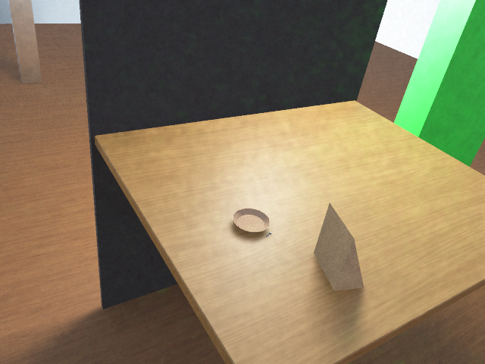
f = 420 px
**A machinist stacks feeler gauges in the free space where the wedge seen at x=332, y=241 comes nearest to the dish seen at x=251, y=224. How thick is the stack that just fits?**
Approximately 11.4 cm.

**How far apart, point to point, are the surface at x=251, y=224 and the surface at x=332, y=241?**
Approximately 20.7 cm.

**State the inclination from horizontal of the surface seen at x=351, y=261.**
Approximately 90 deg.

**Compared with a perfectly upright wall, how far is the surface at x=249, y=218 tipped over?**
Approximately 88 deg.

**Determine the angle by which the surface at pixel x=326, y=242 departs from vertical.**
Approximately 0 deg.

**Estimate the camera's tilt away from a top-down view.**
Approximately 57 deg.

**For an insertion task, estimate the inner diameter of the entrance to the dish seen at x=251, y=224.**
Approximately 8.4 cm.

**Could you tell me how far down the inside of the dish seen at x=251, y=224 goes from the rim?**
Approximately 1.1 cm.

